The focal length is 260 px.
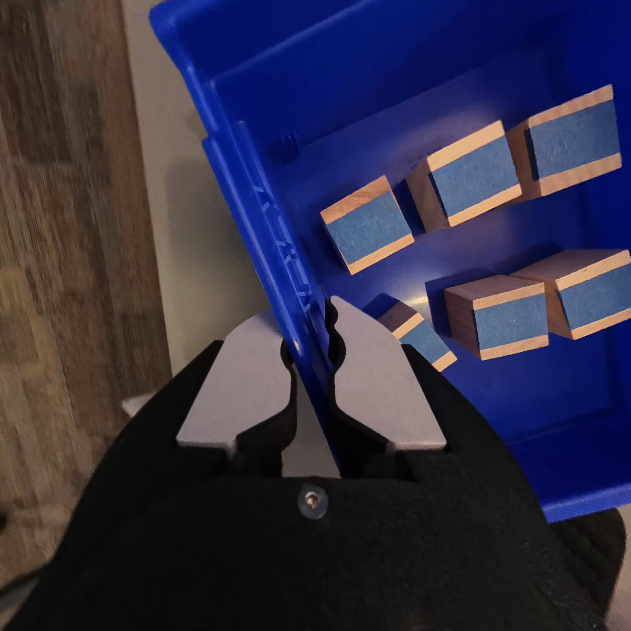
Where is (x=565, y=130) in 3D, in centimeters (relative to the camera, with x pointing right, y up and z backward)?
(12.1, 8.9, -12.8)

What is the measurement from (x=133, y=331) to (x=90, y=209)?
0.430m

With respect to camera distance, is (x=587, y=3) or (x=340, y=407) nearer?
(x=340, y=407)

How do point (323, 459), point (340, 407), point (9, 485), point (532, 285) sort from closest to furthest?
point (340, 407), point (532, 285), point (323, 459), point (9, 485)

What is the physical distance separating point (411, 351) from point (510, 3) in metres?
0.170

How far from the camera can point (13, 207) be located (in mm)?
899

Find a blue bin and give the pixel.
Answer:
(239,136)

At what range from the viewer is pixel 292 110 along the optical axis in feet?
0.447

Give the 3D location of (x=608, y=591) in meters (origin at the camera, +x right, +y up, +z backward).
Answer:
(0.244, -0.230, -0.221)

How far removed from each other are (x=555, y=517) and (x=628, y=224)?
183 millimetres

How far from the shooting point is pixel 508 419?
206mm

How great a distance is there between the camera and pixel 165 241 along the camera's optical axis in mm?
190

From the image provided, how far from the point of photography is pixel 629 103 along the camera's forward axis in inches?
5.26

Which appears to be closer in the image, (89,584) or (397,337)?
(89,584)

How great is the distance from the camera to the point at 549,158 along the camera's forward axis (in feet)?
0.429

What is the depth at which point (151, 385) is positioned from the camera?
1020mm

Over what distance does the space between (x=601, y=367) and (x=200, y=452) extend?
0.888 feet

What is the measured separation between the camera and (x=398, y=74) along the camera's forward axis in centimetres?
14.0
